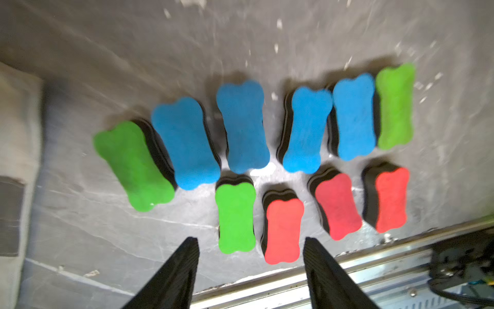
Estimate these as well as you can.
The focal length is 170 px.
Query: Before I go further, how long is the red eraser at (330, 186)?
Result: about 2.8 inches
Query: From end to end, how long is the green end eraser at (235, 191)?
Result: about 2.8 inches
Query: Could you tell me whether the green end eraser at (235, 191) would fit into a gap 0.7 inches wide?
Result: no
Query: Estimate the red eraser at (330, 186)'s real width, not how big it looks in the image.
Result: about 1.4 inches
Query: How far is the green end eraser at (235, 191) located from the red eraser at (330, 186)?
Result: about 3.7 inches
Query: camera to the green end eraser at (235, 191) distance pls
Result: about 6.3 inches
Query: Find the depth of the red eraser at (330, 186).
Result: about 6.8 inches
